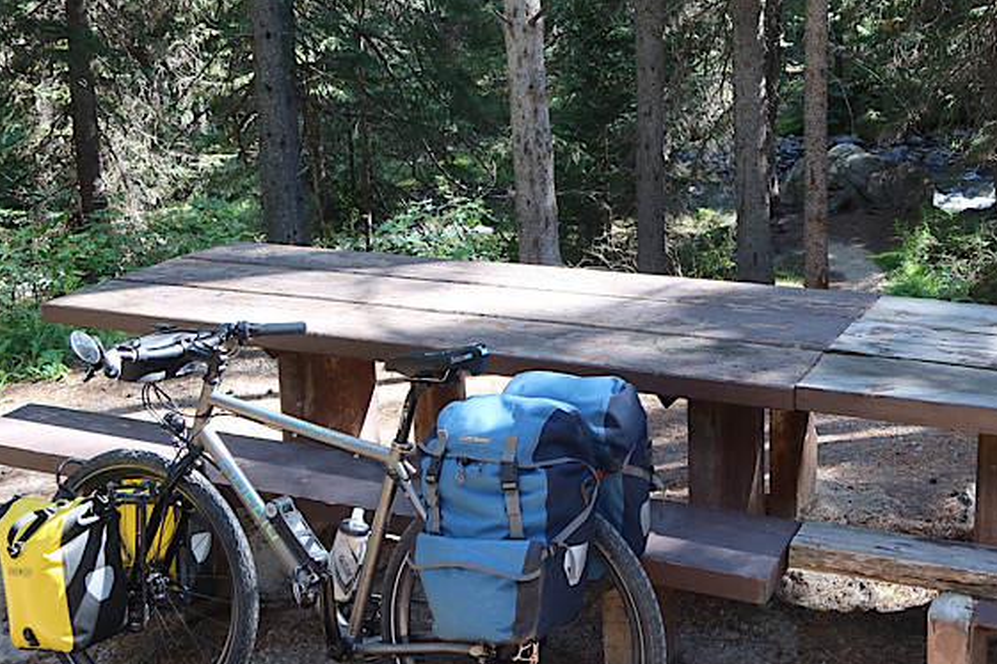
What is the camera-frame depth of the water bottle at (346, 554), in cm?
301.6
